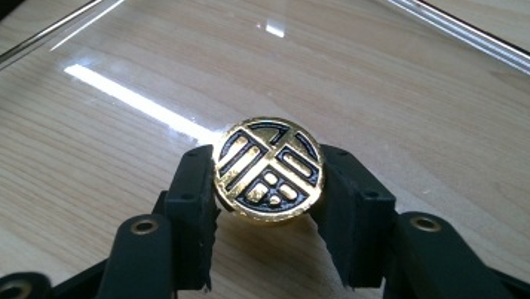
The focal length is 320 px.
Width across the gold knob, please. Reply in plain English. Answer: I'd estimate 3 centimeters.
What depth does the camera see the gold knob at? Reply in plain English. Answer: I'd say 8 centimeters.
